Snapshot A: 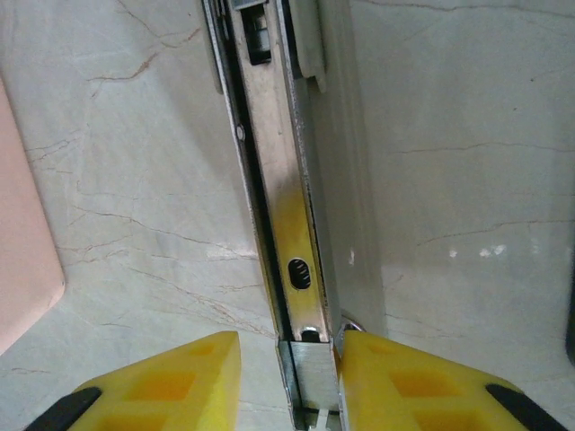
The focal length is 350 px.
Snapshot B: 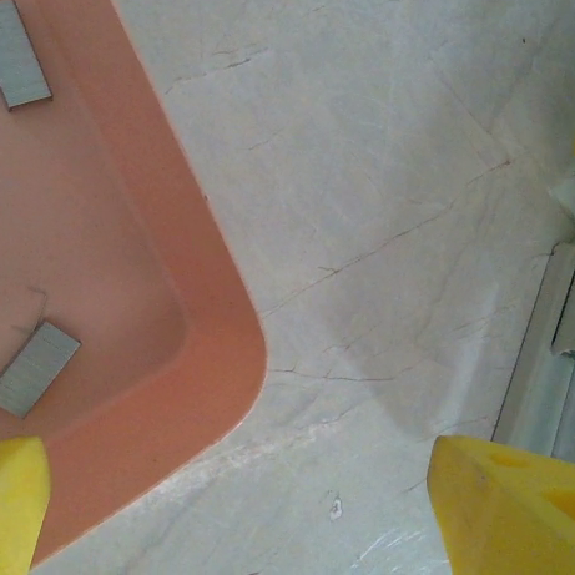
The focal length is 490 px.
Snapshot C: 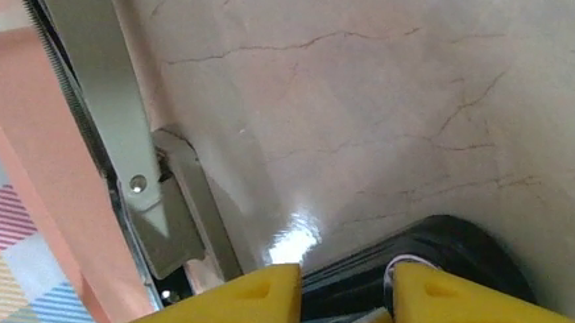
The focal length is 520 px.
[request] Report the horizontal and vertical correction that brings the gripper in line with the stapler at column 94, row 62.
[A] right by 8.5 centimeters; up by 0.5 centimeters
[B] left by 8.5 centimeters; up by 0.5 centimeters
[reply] B
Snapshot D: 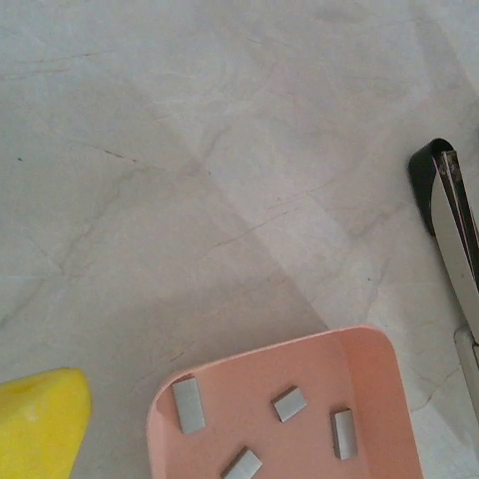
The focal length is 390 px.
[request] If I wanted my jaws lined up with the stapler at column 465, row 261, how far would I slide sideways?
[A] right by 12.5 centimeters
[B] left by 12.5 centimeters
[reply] A
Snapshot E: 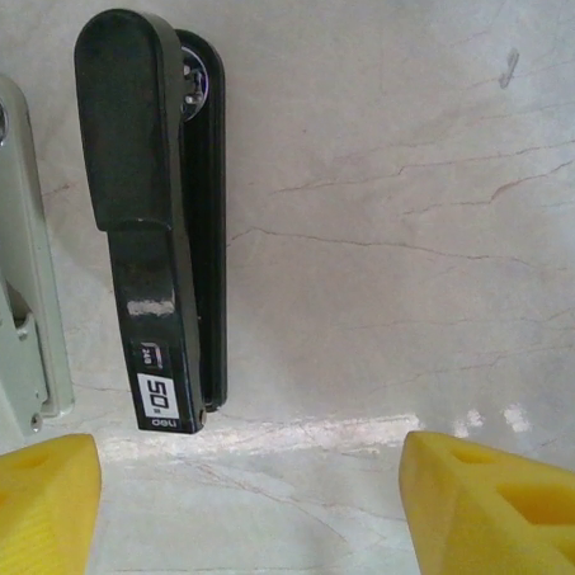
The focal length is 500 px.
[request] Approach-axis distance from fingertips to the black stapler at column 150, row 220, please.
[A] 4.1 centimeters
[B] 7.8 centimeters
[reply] B
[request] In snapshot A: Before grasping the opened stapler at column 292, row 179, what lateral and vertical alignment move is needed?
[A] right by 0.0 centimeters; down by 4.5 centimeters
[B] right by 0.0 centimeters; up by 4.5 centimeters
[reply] B
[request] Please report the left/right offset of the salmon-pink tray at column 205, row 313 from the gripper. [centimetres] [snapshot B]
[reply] Left by 1.0 centimeters
